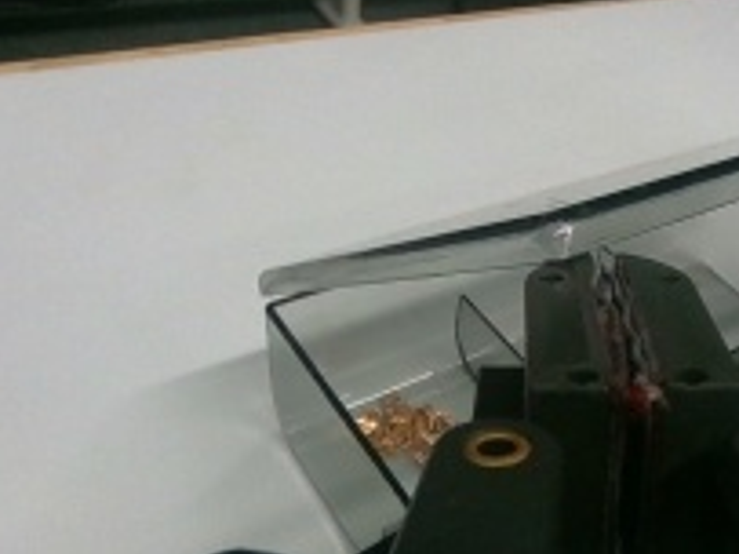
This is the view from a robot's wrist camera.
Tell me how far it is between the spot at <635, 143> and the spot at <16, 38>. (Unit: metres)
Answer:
1.577
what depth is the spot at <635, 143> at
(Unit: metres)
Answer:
0.374
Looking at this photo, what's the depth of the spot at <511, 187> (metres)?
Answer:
0.336
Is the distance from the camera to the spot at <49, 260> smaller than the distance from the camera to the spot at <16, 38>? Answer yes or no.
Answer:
yes
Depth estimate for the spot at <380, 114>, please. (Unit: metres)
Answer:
0.373
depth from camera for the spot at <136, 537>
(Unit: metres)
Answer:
0.207
